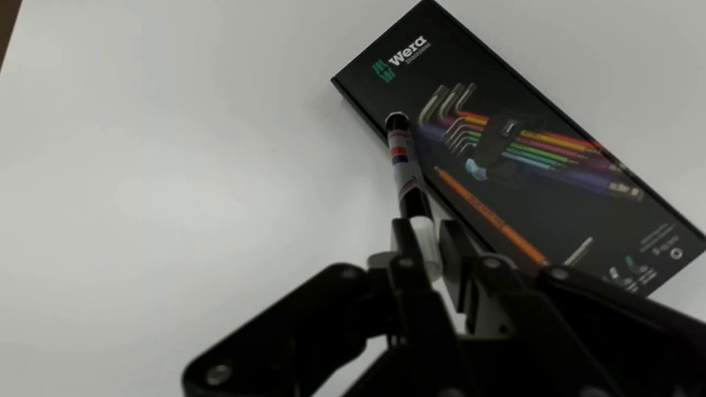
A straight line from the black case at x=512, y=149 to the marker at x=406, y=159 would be 8 centimeters long.
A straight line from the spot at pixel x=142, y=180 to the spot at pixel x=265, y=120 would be 13 centimeters long.
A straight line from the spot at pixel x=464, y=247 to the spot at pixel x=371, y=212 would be 17 centimeters long.
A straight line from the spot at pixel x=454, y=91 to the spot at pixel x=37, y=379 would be 42 centimeters long.
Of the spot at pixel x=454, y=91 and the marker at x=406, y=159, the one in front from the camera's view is the marker at x=406, y=159.
